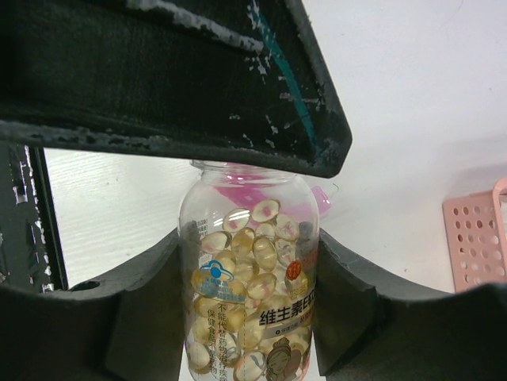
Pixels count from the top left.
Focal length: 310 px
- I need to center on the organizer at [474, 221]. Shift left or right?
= right
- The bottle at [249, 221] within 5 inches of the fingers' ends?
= Yes.
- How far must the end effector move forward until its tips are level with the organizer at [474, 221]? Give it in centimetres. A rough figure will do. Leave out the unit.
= 10
